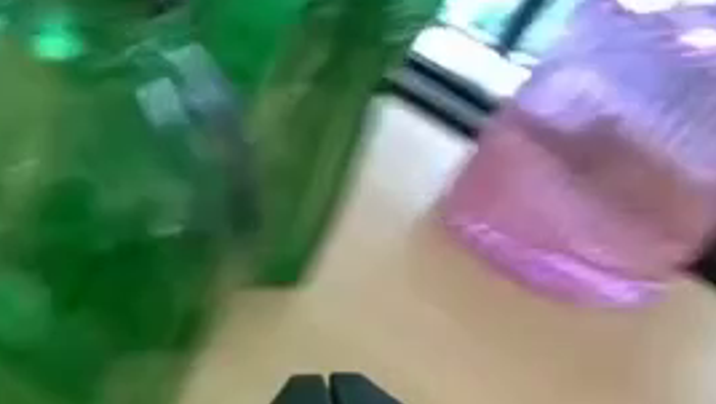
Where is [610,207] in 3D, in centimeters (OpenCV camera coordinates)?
(5.6, 0.2, 20.4)

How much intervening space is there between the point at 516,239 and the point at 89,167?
138 millimetres

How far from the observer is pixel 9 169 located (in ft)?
0.283

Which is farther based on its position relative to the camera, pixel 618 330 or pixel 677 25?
pixel 618 330

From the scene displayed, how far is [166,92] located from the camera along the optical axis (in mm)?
96

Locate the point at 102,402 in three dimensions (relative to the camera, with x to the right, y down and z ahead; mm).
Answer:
(-30, 24, 98)

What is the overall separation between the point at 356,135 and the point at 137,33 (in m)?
0.070

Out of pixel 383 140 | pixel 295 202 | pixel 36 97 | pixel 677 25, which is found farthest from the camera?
pixel 383 140

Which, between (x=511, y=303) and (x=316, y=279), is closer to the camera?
(x=316, y=279)

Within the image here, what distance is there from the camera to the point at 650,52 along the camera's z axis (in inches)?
7.35

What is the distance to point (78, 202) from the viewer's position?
0.295 feet

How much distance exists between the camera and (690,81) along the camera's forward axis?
0.615 ft

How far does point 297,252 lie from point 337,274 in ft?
0.058

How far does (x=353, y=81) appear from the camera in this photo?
0.151 metres

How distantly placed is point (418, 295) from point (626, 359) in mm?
56

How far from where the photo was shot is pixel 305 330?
163 millimetres

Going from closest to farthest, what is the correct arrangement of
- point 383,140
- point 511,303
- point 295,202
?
1. point 295,202
2. point 511,303
3. point 383,140

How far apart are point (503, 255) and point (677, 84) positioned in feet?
0.175

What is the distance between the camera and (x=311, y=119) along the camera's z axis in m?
0.151

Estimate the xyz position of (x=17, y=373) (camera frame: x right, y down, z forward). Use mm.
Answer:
(-37, 19, 90)

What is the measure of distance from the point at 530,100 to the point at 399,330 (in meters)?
0.063

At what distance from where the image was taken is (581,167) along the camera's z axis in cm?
20.0

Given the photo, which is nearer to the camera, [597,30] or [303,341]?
[303,341]
